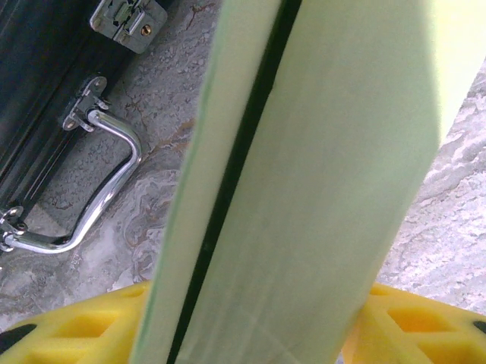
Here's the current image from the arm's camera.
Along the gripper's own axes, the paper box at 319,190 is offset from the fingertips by 1.3cm right, 4.5cm up and 1.6cm back.
